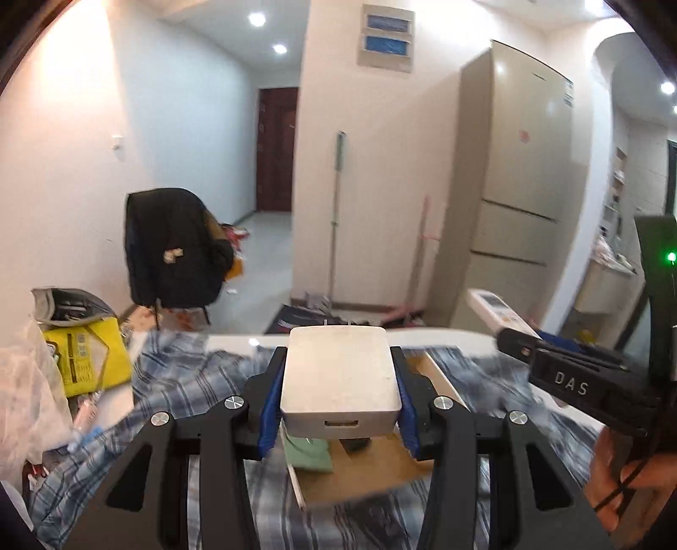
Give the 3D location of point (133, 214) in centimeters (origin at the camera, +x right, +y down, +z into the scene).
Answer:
(-102.7, -35.6, 97.3)

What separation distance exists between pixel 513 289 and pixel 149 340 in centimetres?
150.5

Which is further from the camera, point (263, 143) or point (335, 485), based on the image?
point (263, 143)

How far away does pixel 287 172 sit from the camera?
381.8cm

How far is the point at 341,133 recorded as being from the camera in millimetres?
1303

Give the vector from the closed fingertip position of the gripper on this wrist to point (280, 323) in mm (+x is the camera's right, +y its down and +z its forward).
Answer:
(-371, 205, 1496)

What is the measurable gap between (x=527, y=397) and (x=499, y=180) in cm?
97.2

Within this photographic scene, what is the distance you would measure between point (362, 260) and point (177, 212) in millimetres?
1129

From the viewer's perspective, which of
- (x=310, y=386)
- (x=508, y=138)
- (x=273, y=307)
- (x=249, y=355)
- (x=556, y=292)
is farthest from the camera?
(x=273, y=307)

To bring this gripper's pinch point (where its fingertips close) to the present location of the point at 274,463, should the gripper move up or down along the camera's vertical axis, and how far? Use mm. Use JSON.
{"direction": "down", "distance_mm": 182}

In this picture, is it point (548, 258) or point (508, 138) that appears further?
point (548, 258)

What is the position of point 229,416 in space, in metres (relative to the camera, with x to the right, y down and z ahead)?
(-0.032, 0.039, 0.066)

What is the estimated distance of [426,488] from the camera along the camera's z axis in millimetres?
230

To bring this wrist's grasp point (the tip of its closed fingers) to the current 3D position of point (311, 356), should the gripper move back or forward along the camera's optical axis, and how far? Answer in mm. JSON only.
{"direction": "back", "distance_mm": 27}

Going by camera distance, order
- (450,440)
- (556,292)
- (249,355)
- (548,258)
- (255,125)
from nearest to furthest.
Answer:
(450,440) < (249,355) < (548,258) < (556,292) < (255,125)

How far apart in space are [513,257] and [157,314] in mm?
2065

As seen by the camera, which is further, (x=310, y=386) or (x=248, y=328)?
(x=248, y=328)

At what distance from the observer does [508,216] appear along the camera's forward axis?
98.9 cm

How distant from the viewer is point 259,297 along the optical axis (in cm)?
193.3

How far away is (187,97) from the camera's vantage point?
1669 millimetres

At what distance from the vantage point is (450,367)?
1.337ft

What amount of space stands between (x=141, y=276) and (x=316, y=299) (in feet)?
3.79

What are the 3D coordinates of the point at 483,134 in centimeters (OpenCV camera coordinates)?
(66.5, -68.9, 90.4)

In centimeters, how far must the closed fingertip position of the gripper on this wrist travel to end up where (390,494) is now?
23.0

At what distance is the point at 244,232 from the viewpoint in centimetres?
303.5

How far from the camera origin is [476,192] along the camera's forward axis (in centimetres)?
104.4

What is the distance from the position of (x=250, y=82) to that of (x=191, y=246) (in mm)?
3324
